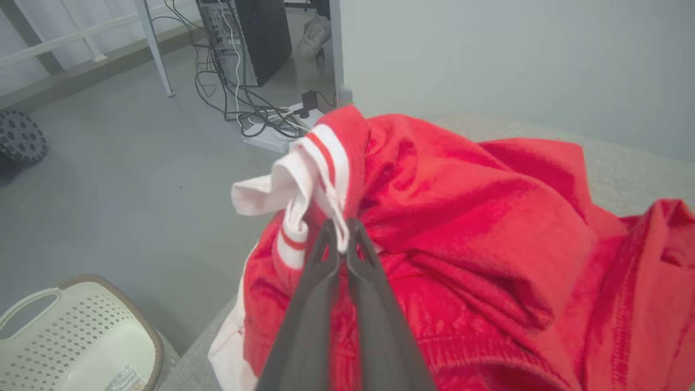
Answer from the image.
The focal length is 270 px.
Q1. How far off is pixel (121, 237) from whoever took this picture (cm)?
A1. ~68.1 centimeters

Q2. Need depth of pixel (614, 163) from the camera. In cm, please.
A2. ~24.4 centimeters

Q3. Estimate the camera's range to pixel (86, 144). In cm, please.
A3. ~94.0 centimeters

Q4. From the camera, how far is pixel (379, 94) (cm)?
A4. ~66.7 centimeters

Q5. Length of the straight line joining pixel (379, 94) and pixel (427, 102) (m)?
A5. ~0.123 meters

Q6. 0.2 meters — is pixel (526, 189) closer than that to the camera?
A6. yep

